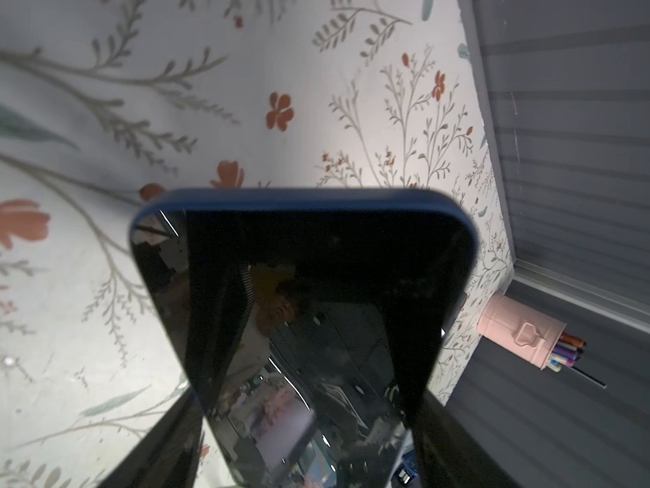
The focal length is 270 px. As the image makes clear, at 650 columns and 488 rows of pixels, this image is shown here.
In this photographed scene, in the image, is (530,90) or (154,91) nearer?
(154,91)

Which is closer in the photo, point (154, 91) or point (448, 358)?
point (154, 91)

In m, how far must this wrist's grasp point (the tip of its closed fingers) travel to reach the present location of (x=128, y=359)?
0.090

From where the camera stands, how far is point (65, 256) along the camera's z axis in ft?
0.308

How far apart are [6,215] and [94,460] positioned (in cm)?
12.0

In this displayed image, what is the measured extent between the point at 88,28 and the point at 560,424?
33.71 inches

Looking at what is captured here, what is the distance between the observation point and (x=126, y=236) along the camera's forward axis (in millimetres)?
106

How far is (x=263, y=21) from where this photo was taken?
116 mm

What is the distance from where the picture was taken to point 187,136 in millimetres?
110

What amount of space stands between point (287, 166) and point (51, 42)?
97 mm

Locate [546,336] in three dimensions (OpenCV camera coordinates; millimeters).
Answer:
(389, 153, 517)

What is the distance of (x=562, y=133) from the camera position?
0.319 meters

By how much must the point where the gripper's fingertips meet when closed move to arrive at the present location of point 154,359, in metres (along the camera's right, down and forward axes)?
(-0.079, 0.004, 0.036)

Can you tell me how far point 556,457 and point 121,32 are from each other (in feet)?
2.814

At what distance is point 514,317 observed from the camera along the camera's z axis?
1.815 ft

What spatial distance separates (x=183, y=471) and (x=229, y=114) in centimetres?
12.4

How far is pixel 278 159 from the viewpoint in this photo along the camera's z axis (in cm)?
14.3

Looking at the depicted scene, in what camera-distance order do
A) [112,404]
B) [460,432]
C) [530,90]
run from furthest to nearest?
[530,90] > [112,404] > [460,432]

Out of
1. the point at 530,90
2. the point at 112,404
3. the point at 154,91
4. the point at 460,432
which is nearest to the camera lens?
the point at 460,432

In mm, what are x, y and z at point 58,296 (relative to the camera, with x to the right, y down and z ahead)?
(-102, 19, 96)

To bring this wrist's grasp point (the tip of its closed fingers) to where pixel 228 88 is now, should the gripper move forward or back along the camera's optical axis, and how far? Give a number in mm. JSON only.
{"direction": "forward", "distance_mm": 20}

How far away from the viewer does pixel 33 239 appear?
8.7cm

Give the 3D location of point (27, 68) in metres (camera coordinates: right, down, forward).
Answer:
(-0.089, -0.049, 0.074)

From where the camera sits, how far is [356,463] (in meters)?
0.106

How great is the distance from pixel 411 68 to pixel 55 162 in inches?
7.92

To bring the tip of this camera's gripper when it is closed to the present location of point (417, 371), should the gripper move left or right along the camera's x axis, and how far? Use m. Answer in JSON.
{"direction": "right", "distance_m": 0.032}
